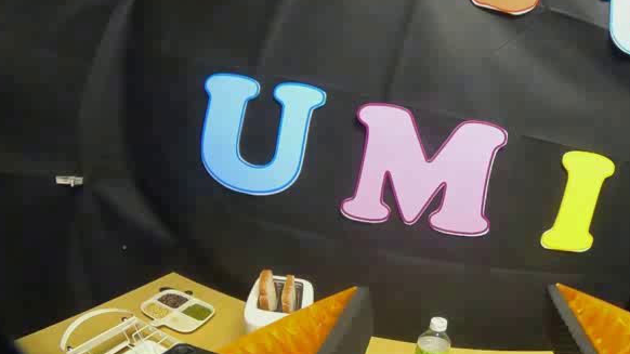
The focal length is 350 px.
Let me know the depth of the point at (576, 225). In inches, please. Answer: 27.2
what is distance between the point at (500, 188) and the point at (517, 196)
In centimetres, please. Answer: 4.9
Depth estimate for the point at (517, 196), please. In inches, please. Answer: 28.3
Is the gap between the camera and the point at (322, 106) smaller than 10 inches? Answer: no
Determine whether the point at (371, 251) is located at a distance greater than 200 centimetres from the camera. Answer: no
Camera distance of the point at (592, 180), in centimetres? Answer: 66.7
